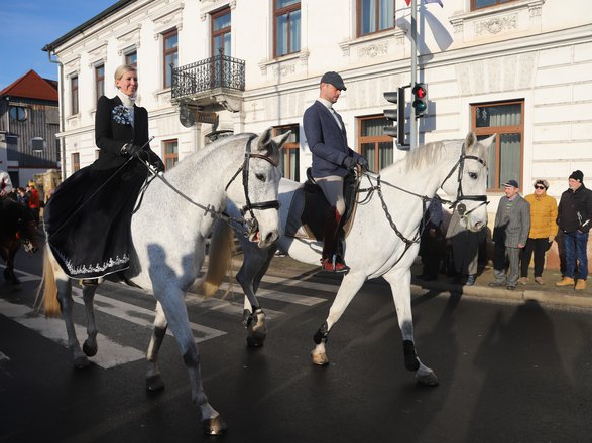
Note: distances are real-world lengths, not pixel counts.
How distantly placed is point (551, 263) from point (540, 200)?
2002mm

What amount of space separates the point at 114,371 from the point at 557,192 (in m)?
9.91

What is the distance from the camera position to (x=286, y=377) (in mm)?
4535

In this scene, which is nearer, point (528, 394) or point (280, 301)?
point (528, 394)

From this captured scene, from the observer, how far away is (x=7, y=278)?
367 inches

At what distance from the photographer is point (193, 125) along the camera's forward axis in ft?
62.4

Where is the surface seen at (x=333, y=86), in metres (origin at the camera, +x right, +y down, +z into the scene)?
(0.39, -1.42, 4.84)

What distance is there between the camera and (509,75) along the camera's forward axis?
11.0 m

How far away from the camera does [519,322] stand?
651 cm

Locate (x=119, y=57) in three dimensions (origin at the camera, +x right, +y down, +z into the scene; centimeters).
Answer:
(-922, -856, 2419)

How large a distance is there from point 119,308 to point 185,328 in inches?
165

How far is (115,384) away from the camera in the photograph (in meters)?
4.38

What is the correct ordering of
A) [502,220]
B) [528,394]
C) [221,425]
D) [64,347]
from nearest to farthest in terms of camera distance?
[221,425] → [528,394] → [64,347] → [502,220]

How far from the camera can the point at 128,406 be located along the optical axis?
3.91 metres

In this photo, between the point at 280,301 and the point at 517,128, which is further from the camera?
the point at 517,128

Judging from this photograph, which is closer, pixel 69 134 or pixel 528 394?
pixel 528 394

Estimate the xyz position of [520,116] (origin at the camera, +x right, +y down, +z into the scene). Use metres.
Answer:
(5.38, -2.52, 11.12)

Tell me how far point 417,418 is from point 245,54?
16.0 metres

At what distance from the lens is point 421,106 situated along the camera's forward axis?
1003 cm

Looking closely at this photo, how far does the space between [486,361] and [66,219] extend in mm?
4479

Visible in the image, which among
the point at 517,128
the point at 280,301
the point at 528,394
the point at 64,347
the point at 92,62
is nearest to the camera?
the point at 528,394

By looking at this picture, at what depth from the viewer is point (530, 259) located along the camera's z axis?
10040mm

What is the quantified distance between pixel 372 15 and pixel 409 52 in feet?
6.57
